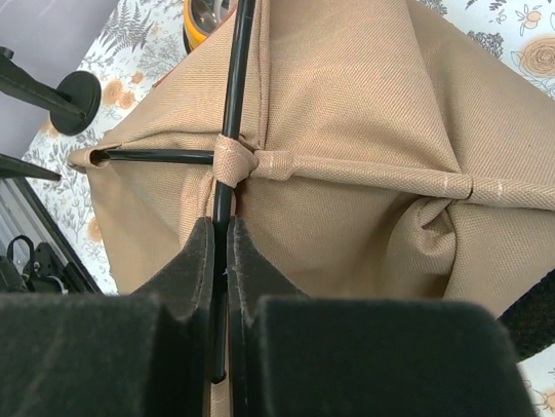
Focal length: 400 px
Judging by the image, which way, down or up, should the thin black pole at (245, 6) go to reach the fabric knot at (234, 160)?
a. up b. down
b
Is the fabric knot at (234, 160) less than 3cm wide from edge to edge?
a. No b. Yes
b
